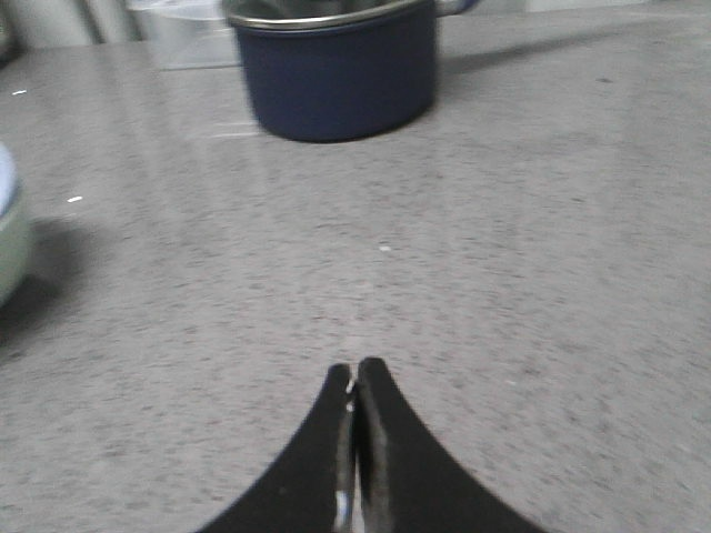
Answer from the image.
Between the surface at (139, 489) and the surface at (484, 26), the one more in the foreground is the surface at (139, 489).
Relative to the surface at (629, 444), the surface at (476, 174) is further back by 0.185 m.
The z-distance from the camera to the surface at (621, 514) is 0.165 m.
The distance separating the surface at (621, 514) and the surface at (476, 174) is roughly 0.245 m.
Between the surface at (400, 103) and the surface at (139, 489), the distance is 0.324 m.
